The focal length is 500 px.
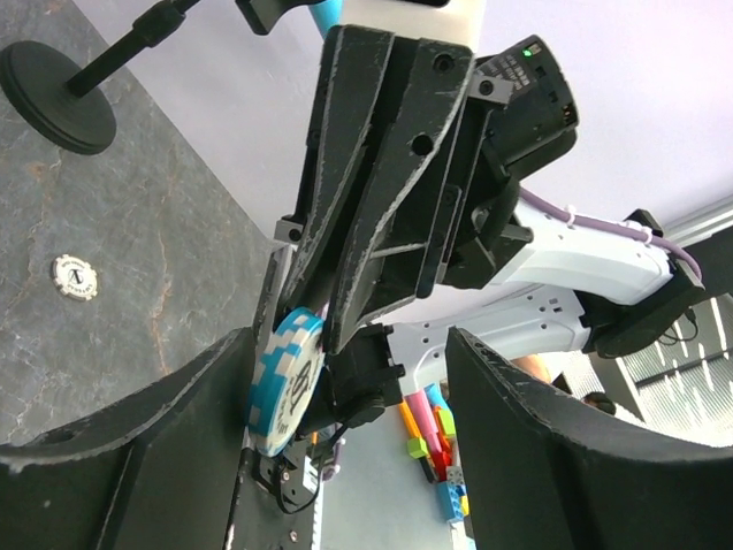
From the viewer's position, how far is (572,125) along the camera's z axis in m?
0.269

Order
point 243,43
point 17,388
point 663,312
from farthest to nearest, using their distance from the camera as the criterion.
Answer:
point 243,43 > point 663,312 > point 17,388

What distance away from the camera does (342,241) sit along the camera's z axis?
0.532 feet

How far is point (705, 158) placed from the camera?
725 mm

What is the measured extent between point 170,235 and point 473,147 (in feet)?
1.323

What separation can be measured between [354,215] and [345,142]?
2.9 cm

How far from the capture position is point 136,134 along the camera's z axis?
55.1cm

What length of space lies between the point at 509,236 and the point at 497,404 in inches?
9.97

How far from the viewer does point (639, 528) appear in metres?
0.056

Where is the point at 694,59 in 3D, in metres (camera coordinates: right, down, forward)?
(0.421, -0.277, 0.643)

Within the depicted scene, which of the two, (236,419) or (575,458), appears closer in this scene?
(575,458)

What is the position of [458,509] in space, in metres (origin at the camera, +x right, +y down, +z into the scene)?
(0.161, 0.412, 0.874)

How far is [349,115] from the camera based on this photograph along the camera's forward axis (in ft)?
0.591

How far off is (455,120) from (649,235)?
31.7cm

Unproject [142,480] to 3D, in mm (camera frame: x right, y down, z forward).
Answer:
(-31, 29, 68)

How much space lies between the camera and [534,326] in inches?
19.12

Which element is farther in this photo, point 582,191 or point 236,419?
point 582,191

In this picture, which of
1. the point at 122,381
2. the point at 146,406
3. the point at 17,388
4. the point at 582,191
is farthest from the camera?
the point at 582,191

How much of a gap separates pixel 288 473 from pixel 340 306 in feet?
1.361

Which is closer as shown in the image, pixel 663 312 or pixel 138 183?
pixel 663 312

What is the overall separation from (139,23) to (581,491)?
0.479 meters

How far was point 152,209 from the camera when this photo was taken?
20.38 inches

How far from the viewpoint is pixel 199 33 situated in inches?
23.91
